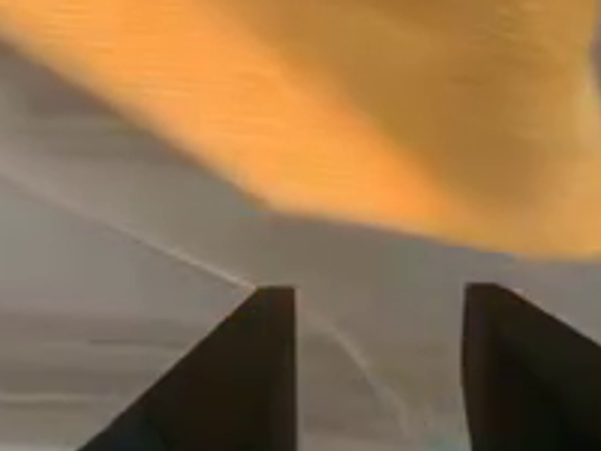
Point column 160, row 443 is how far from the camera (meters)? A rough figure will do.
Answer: Roughly 0.07 meters.
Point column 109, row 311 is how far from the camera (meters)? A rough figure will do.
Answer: Roughly 0.29 meters.
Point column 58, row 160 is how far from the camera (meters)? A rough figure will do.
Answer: Roughly 0.26 meters.
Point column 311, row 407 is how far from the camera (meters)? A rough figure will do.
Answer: Roughly 0.29 meters.
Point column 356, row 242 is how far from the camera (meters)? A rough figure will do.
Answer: Roughly 0.26 meters.
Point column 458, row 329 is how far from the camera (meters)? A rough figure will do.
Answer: Roughly 0.26 meters.
